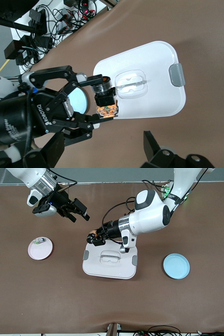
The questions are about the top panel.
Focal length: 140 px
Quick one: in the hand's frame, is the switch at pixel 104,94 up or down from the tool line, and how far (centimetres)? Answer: 3.7cm up
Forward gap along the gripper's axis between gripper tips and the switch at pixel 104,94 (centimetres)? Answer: approximately 6.0cm
